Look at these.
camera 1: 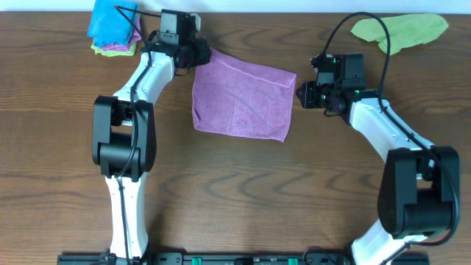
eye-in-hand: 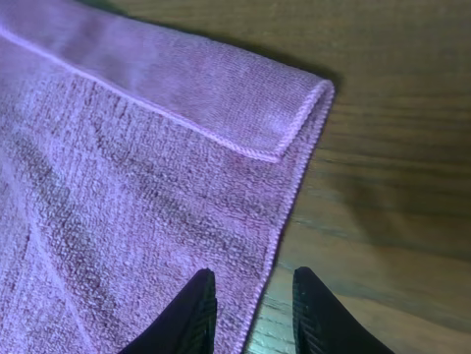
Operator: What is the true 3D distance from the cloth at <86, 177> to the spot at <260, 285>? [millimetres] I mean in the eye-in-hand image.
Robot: 138 millimeters
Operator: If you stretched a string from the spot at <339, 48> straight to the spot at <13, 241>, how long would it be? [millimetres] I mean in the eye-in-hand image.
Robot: 254 millimeters
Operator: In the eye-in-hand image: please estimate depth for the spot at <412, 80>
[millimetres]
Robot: 151 millimeters
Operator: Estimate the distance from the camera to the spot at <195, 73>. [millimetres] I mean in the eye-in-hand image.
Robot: 197 millimeters
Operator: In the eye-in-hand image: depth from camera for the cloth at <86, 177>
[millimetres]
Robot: 220 millimeters
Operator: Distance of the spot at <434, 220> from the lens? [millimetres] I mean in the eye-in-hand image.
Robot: 140 millimeters
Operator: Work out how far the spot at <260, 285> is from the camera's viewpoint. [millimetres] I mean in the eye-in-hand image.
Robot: 164 millimeters
